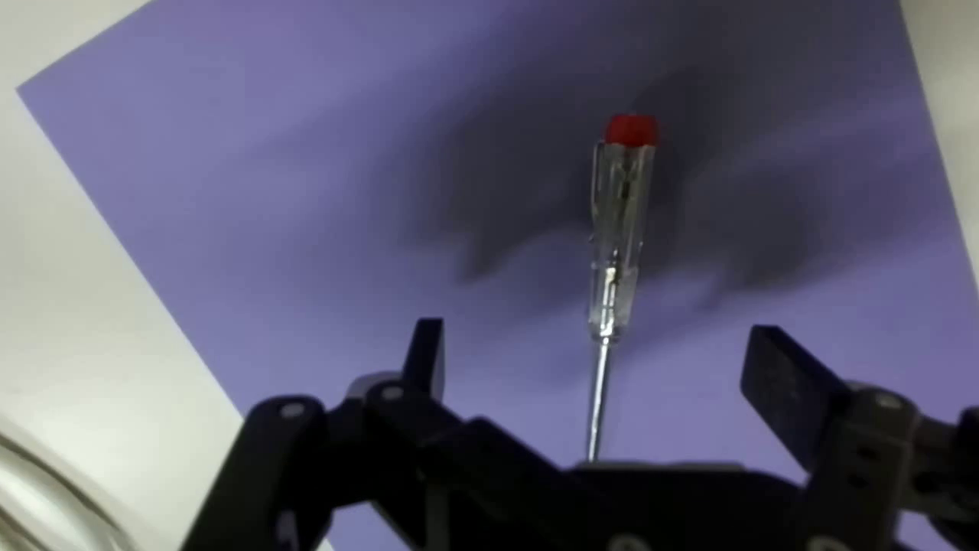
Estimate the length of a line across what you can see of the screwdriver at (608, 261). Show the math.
Physical size ≈ 10.1 cm
Opposite edges: (589, 400), (629, 114)
Size in pixels = √((629 − 589)² + (400 − 114)²) = 289 px
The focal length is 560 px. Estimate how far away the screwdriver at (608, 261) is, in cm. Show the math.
Depth = focal length × physical size ÷ size in pixels = 560 × 10.1 ÷ 289 = 19.6 cm
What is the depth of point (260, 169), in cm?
19.1
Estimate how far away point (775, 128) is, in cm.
18.0
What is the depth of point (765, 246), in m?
0.191
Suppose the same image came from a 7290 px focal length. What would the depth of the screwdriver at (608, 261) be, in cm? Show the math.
Depth = focal length × physical size ÷ size in pixels = 7290 × 10.1 ÷ 289 = 254.8 cm
